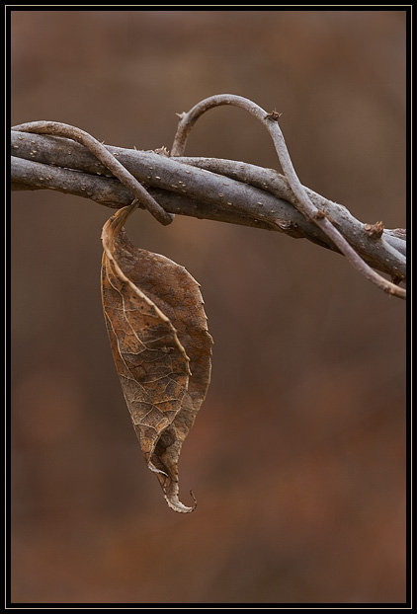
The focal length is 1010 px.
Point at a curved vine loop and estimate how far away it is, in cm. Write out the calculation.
Pixel: (288, 173)
Opposite edges: (203, 100), (404, 297)
Span in the image = √((404 − 203)² + (297 − 100)²) = 281 px
True span ≈ 5.1 cm
Distance = focal length × true span / span in the image = 1010 × 5.1 / 281 = 18.3 cm
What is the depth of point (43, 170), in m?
0.187
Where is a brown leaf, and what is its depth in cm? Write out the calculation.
Pixel: (155, 347)
Opposite edges: (131, 205), (185, 510)
Span in the image = √((185 − 131)² + (510 − 205)²) = 310 px
True span ≈ 5.8 cm
Distance = focal length × true span / span in the image = 1010 × 5.8 / 310 = 18.9 cm
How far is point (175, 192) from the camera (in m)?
0.189
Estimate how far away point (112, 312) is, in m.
0.185
